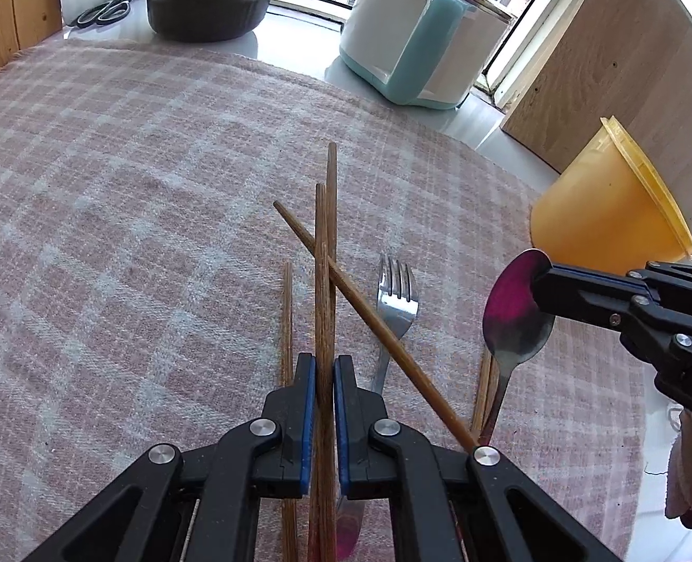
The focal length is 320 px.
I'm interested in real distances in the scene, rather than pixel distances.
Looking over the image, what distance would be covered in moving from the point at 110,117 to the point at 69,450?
234 millimetres

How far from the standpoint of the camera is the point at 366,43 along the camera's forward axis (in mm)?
273

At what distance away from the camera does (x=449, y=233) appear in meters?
0.24

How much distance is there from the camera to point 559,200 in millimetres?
245

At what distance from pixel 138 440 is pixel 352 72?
15.16 inches

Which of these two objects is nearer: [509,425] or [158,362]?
[158,362]

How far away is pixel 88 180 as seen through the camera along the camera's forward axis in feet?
0.51

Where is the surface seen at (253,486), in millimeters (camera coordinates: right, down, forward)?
(-21, 48, 63)

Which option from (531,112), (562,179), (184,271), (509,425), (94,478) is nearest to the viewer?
(94,478)

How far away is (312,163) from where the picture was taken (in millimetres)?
221

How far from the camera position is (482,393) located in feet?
0.60

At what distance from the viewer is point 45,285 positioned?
12.0 cm

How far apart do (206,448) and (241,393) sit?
0.07m

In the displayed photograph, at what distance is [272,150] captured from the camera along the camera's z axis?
213 mm

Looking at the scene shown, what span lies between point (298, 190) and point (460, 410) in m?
0.17

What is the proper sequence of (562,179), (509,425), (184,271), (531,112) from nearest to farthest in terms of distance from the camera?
(184,271) → (509,425) → (562,179) → (531,112)

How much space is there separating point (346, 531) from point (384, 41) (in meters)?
0.39

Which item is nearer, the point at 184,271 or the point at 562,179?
the point at 184,271

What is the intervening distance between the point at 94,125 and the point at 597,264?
436 mm

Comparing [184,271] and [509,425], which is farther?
[509,425]

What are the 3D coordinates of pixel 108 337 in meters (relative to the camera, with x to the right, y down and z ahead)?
(-0.116, 0.028, 0.126)

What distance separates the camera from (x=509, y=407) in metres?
0.19

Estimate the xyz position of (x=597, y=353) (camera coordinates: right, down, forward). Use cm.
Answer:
(25.7, 7.2, 24.9)
